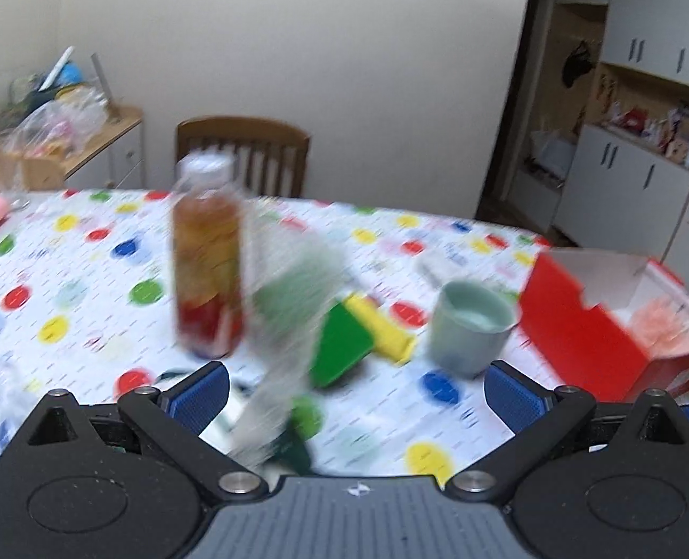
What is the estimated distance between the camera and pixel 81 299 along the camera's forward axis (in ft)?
1.309

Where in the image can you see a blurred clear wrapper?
(287,320)

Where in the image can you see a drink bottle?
(207, 256)

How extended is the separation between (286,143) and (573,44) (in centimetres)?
278.5

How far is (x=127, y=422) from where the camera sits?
8.3 centimetres

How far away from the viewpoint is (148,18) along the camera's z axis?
94.1cm

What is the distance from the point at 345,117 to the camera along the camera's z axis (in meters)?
1.260

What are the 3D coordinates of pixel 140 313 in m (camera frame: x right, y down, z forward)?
(-0.227, 0.039, 0.404)

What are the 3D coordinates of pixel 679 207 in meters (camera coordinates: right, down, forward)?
(1.763, -0.370, 1.527)

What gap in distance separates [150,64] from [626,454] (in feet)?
4.533

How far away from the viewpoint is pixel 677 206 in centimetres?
154.3

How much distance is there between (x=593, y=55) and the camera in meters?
2.301

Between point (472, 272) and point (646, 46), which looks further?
point (646, 46)

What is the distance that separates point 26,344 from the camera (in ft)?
1.055

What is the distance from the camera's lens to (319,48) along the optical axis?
111.6 centimetres

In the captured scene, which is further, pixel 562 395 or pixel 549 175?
pixel 549 175

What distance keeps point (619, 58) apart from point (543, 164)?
1.122 m

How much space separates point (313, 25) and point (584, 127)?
6.793 feet

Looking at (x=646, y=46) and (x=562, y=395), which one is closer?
(x=562, y=395)
